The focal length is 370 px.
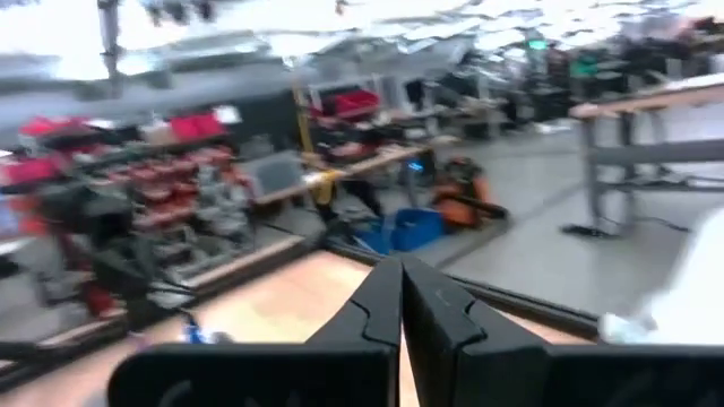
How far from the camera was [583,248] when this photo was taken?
7.493 feet

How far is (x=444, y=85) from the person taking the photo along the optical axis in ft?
15.720

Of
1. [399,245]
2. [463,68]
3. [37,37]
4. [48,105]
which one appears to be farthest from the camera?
[463,68]

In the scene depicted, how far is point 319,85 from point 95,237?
4259 millimetres

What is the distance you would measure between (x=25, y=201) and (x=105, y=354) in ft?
6.705

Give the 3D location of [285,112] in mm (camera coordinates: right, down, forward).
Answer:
(-916, -1089, 4294)

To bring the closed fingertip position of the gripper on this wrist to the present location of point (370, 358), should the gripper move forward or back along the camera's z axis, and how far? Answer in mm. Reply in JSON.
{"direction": "back", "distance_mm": 75}

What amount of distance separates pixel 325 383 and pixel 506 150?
17.424 ft

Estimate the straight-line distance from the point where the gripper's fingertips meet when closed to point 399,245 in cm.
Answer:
272.3

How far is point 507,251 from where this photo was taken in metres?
2.467

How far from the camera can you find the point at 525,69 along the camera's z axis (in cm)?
463.4

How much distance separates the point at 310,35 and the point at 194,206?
307.4 cm

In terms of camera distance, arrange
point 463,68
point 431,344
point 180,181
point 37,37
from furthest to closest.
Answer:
point 463,68 → point 37,37 → point 180,181 → point 431,344

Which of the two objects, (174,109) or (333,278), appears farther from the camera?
(174,109)

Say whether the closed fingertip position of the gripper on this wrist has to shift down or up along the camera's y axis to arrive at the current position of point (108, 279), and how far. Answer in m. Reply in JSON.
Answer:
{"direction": "down", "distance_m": 0.076}

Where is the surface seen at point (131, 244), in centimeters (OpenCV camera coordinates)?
(-31.3, 5.3, 49.1)

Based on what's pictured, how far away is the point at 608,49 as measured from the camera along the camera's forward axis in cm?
384.7

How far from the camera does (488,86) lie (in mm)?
4762

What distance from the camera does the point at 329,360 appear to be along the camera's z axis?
0.113 feet

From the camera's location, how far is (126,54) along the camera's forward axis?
3.628 m

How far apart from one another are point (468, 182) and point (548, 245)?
0.737 metres

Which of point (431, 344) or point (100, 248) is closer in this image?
point (431, 344)

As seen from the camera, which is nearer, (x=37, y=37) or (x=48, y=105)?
(x=37, y=37)

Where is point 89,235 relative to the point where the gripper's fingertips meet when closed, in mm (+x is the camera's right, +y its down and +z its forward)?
(-377, 22, 377)

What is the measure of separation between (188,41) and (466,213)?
3364 millimetres

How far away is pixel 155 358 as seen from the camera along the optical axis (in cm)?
3.5

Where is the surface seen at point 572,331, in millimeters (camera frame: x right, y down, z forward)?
(216, 131, 376)
